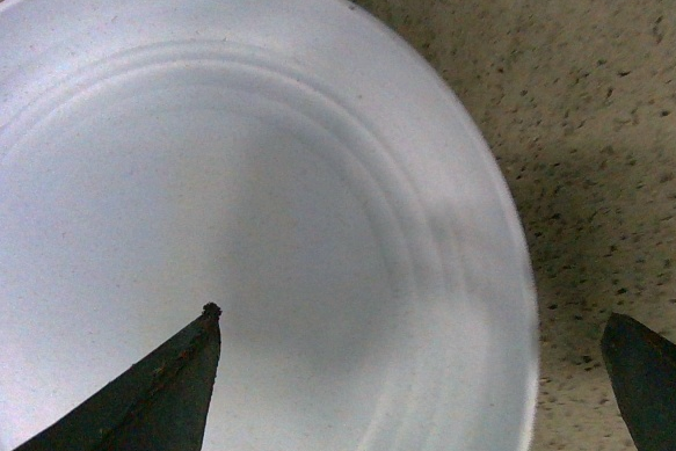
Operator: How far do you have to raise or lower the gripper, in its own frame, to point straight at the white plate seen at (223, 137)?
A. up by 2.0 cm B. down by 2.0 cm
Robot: A
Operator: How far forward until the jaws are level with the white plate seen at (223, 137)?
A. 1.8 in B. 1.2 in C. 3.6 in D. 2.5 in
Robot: D
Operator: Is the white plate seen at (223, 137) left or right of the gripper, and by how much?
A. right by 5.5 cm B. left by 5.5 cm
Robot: B
